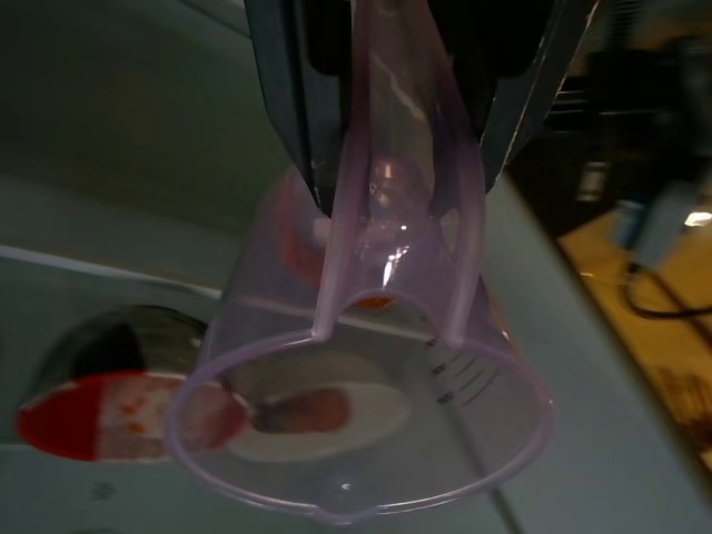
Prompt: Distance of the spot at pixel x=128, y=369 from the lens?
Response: 8.7 in

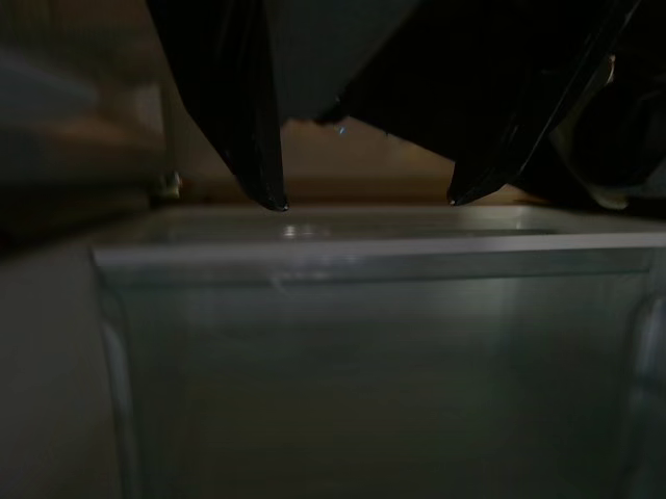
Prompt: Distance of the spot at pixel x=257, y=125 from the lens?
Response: 3.1 in

